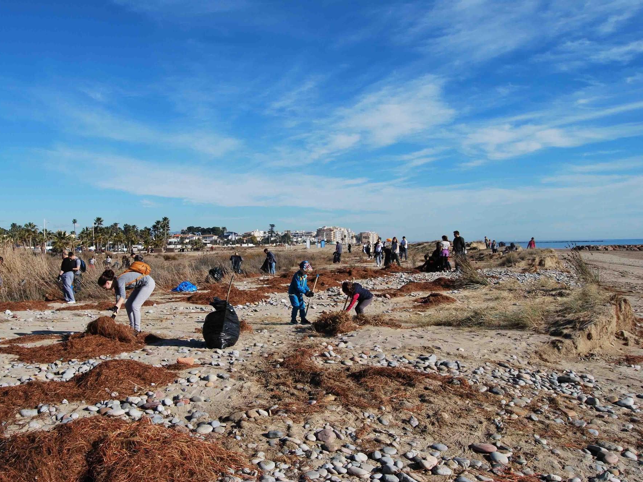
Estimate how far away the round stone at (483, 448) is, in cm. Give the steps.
Endpoints: (469, 446), (497, 449)
Actual span ~ 27.0 cm
Span in the image = sqrt((497 - 469)**2 + (449 - 446)**2) = 28 px
Focal length ~ 460 px
Distance = focal length * actual span / span in the image = 460 * 27.0 / 28 = 443.6 cm
